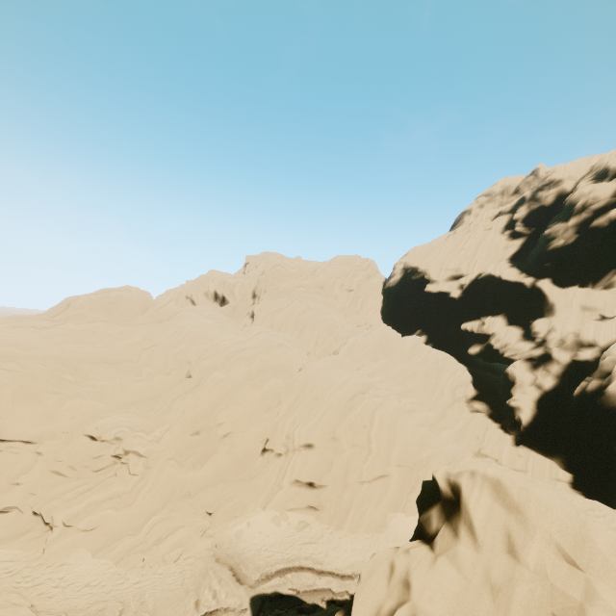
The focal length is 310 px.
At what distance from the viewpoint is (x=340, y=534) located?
843 inches

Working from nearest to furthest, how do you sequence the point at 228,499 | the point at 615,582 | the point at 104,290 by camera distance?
the point at 615,582 → the point at 228,499 → the point at 104,290

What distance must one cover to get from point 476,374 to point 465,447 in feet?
29.0

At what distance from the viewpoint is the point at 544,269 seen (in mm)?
31297

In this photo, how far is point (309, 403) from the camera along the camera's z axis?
25.7 meters

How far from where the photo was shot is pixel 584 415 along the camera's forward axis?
23594mm

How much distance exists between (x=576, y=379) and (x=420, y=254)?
26.4m

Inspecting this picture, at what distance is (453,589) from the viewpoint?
577 centimetres

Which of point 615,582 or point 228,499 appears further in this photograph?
point 228,499

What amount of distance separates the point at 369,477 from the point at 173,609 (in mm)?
14135

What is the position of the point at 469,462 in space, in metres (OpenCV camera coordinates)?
(4.12, 3.95, 7.87)

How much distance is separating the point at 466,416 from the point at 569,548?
28.0 m

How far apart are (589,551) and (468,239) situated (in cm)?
4550

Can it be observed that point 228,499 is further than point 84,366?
No

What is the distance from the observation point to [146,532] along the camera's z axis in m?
18.2

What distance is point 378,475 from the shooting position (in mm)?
23734

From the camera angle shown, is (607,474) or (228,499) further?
(607,474)

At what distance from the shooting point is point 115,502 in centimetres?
1911

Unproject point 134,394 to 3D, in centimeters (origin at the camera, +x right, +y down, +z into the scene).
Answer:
(-1367, 678, 2423)

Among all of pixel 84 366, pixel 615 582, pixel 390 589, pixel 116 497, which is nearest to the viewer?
pixel 615 582

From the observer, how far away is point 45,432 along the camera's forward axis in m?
19.5

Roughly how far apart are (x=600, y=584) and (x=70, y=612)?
796 inches

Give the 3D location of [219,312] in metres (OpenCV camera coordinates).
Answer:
(-12.38, 0.61, 43.28)
